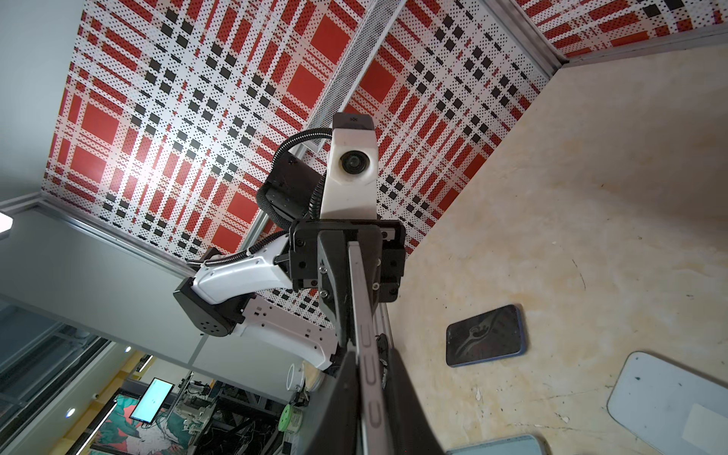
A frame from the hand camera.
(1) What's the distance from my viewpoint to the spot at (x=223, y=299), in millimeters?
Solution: ~417 mm
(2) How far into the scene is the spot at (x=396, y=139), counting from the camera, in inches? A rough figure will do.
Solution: ~28 in
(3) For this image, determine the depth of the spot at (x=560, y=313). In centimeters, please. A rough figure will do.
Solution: ~34 cm
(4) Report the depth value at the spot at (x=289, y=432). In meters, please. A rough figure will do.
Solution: ~0.81 m
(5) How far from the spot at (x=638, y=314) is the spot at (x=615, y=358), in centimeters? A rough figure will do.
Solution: ~5 cm
